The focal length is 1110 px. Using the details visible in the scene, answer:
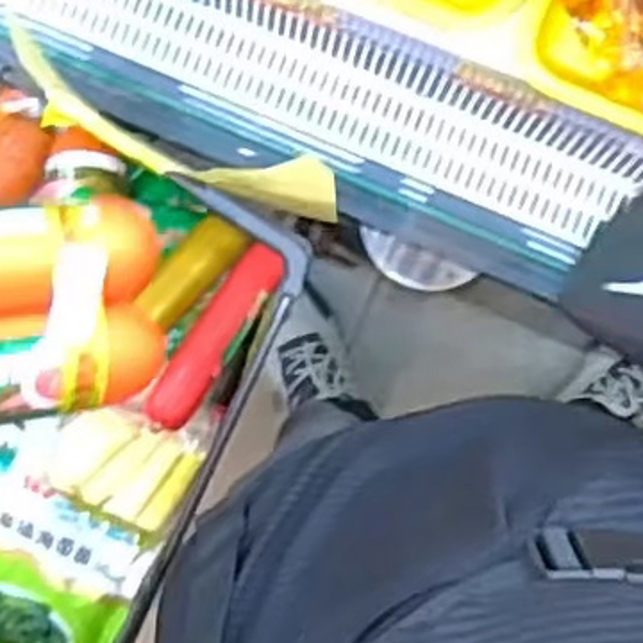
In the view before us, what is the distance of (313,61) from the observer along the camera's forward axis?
42.08 inches

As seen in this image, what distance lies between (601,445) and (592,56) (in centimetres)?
57.8

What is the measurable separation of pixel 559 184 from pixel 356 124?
21.0cm

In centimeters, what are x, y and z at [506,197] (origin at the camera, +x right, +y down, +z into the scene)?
(18.6, -12.6, 111.3)

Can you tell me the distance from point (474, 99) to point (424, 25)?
16.3cm

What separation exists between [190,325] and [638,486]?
52.9cm

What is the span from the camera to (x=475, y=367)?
142.4 cm

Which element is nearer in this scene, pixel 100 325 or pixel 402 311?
pixel 100 325

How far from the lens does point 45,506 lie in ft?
3.375

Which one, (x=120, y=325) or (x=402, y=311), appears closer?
(x=120, y=325)

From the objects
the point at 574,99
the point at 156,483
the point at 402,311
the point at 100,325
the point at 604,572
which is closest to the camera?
the point at 604,572

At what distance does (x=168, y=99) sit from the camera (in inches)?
43.36

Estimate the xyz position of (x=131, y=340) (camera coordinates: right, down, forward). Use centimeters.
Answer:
(-9.3, 0.8, 54.6)

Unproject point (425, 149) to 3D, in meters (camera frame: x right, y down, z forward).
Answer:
(0.105, -0.174, 1.106)

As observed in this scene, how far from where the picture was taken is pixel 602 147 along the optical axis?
3.493 feet

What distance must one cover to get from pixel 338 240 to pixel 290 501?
2.696 ft

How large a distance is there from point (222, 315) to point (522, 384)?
60.9 cm

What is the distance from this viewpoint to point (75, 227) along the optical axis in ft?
1.755

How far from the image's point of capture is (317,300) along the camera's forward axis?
1.391 m

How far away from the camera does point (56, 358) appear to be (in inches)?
20.65

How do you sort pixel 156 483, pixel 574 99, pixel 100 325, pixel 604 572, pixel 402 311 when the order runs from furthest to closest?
pixel 402 311
pixel 156 483
pixel 574 99
pixel 100 325
pixel 604 572

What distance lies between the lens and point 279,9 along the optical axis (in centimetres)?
103.5

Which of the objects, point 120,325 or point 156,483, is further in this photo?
point 156,483
